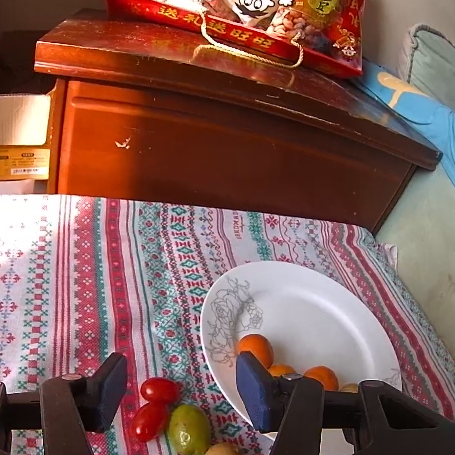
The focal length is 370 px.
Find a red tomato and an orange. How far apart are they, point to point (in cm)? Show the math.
Red tomato: pixel (150, 420), depth ~ 22.5 cm
Orange: pixel (255, 339), depth ~ 27.2 cm
Gap in the image plane ~ 8.7 cm
Depth gap = 27.2 - 22.5 = 4.7 cm
Straight-line distance = sqrt(gap in the image plane**2 + depth gap**2) = sqrt(8.7**2 + 4.7**2) = 9.9 cm
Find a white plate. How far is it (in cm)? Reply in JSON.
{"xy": [313, 321], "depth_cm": 34.0}
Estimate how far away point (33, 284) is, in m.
0.292
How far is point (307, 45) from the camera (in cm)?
45.8
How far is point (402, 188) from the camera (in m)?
0.446
